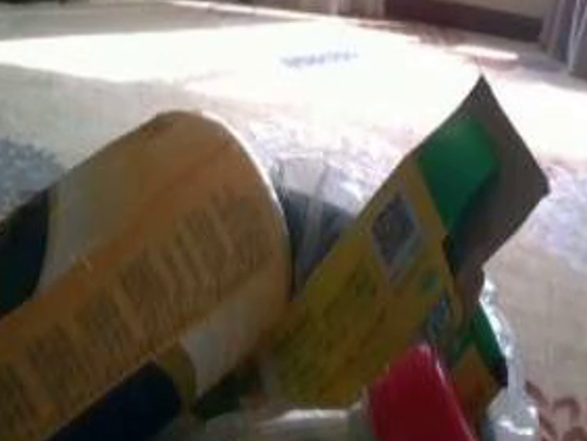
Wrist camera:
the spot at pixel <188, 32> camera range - 99.4 inches
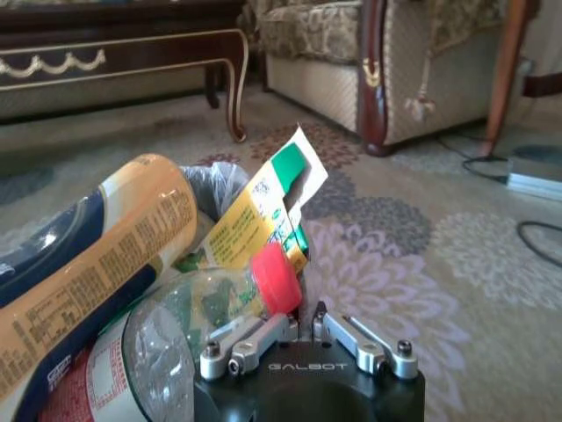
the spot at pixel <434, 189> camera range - 40.8 inches
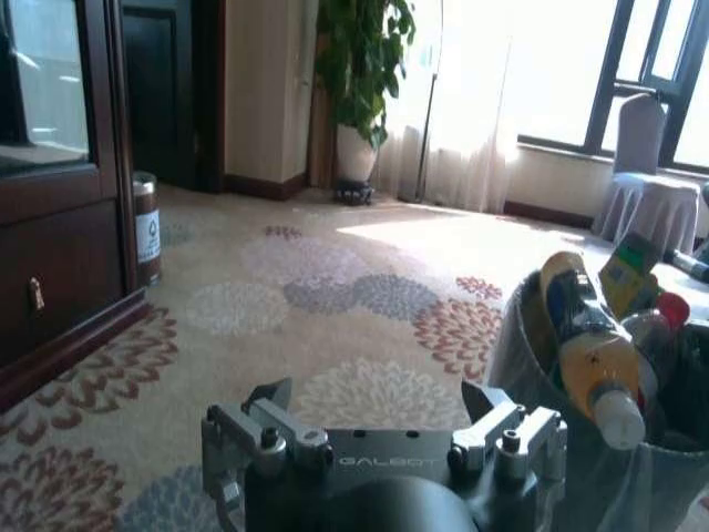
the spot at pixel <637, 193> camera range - 107.2 inches
